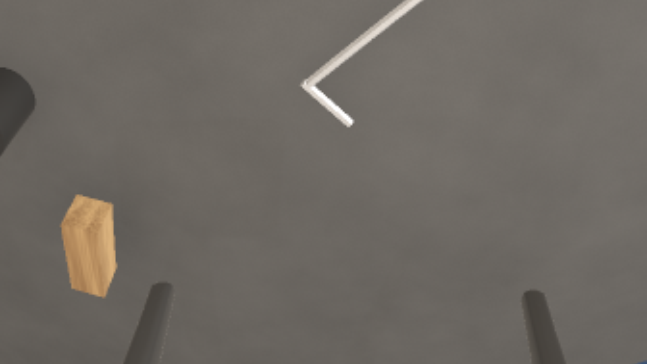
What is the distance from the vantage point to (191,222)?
26.3 centimetres

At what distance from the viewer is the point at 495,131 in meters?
0.214

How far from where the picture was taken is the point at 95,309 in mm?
325

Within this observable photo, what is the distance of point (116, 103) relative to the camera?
0.722 feet

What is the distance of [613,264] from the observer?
26.1cm

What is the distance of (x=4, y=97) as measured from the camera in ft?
0.667
